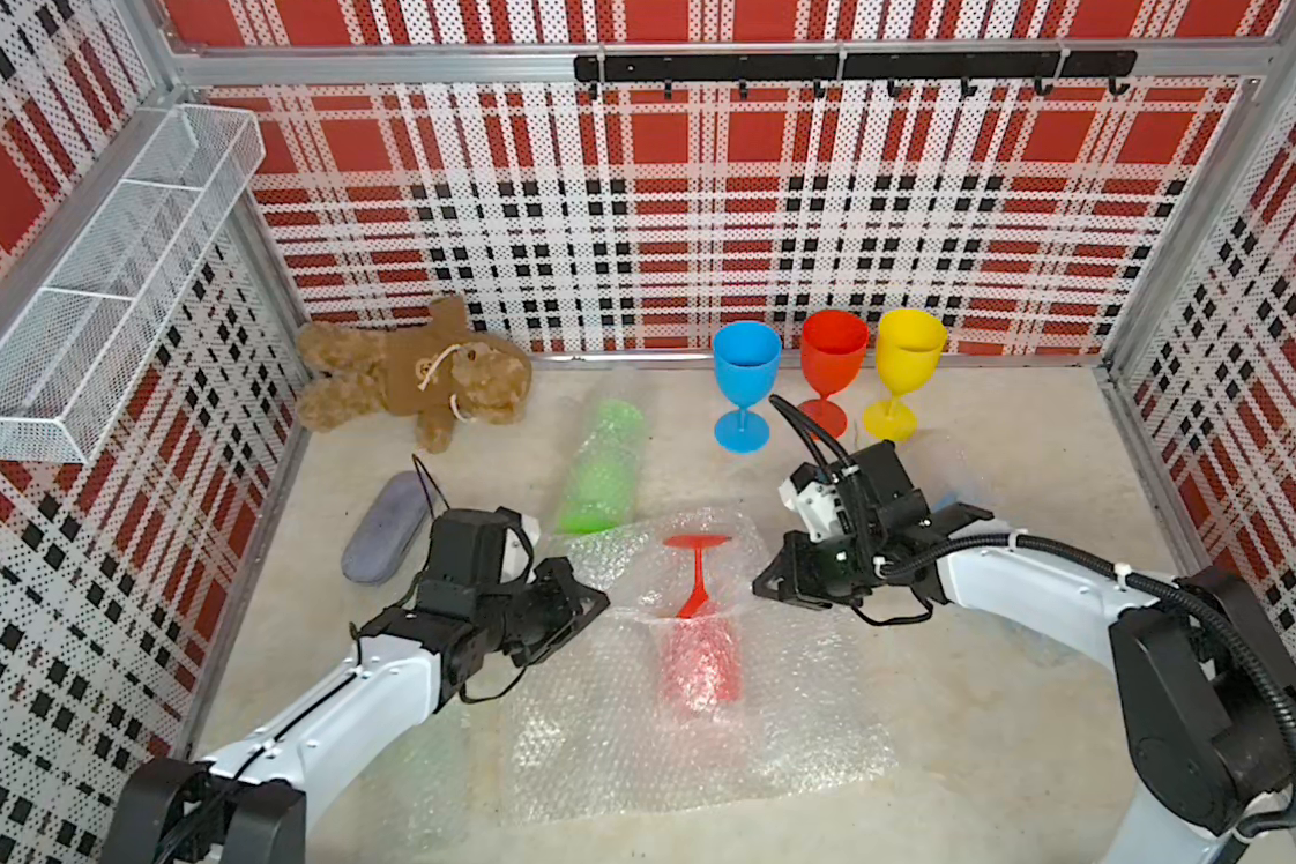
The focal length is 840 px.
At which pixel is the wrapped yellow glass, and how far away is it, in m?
(905, 366), 1.053 m
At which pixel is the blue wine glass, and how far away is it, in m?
(742, 431), 1.146 m
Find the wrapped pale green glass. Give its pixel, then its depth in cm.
(429, 767), 78.7 cm
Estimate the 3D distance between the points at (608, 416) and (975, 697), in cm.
53.6
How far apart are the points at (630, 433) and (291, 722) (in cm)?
61.6
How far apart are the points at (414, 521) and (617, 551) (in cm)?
29.3
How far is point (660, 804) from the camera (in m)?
0.828
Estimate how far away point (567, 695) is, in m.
0.866
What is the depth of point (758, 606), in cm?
88.8
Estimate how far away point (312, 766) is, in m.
0.478
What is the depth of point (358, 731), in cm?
53.1
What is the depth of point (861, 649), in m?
0.902
